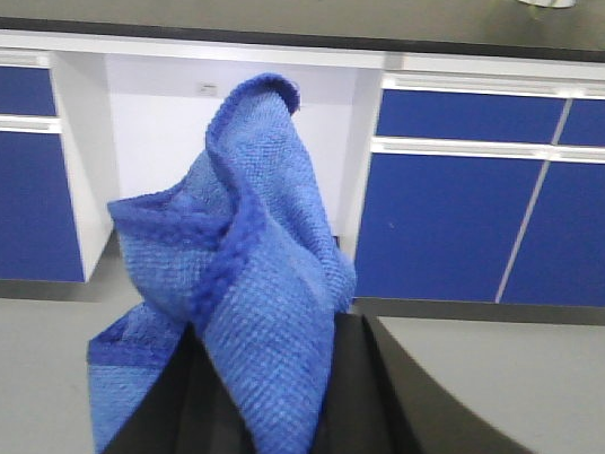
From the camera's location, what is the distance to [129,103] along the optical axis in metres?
1.544

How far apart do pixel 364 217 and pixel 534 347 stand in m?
0.581

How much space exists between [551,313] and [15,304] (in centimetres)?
145.0

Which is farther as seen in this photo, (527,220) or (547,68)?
(527,220)

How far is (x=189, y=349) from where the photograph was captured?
0.099m

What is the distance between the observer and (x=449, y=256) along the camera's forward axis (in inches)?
55.87

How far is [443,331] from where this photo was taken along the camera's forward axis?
152.1 cm

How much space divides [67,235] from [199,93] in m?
0.518

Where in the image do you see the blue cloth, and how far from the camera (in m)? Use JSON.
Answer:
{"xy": [248, 268], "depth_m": 0.095}

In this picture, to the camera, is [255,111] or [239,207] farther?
[255,111]

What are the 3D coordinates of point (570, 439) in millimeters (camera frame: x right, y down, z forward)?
(581, 462, 1268)

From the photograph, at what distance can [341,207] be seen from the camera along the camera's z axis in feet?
5.565

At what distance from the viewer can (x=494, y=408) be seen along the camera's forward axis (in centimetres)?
132.2

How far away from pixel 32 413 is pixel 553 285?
1.269 meters

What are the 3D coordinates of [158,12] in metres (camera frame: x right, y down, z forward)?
(-0.298, -0.444, 1.139)

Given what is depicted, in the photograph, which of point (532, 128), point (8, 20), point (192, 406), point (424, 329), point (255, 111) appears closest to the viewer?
point (192, 406)

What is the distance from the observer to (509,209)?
1.342m

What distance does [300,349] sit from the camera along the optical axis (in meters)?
0.092
